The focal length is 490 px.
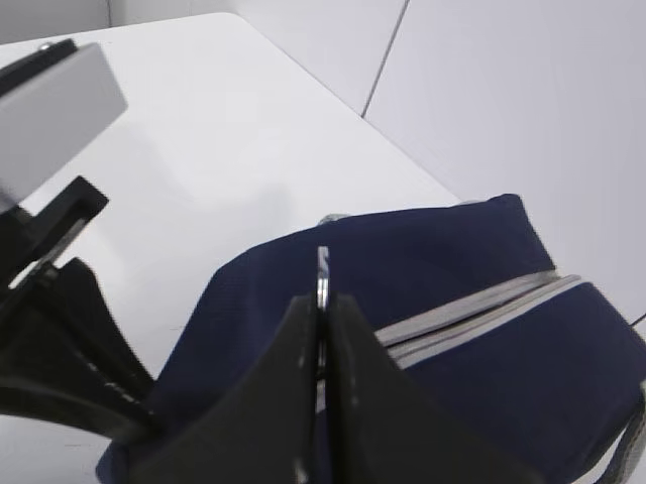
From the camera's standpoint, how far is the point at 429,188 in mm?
632

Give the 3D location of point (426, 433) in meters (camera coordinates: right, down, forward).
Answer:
(0.013, 0.028, 0.066)

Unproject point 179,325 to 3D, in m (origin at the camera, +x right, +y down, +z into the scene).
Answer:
(-0.120, 0.084, 0.410)

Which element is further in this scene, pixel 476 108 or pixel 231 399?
pixel 476 108

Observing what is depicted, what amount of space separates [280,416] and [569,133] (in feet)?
1.700

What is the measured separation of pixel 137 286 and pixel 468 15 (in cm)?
43.3

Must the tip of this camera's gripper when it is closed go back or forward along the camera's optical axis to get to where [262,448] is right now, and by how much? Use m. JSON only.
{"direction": "back", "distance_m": 0.059}

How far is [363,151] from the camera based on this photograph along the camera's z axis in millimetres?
647

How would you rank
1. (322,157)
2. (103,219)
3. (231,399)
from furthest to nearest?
(322,157) > (103,219) > (231,399)

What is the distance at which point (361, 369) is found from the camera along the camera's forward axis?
8.4 centimetres

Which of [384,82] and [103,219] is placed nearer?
[103,219]

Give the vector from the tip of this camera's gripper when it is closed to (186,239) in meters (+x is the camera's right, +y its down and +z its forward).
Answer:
(-0.131, -0.010, 0.351)

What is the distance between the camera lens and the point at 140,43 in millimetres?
676

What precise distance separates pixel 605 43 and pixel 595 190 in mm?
143

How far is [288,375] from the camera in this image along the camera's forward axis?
82 millimetres

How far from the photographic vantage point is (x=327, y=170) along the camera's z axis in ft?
1.977

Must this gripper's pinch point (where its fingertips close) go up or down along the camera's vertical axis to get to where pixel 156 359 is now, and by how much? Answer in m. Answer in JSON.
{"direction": "down", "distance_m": 0.080}

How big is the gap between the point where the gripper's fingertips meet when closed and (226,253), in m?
0.365

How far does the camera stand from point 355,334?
3.76 inches

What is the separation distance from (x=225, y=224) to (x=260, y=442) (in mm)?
446

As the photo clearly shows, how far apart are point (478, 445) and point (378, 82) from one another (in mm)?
638

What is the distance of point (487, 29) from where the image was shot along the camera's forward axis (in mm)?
527

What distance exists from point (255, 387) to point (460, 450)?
33 mm

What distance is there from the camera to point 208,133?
587 mm

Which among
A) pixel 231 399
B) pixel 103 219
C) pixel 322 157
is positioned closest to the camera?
pixel 231 399

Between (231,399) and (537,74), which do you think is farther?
(537,74)

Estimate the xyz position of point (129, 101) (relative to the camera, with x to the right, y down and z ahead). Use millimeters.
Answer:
(-230, -144, 586)
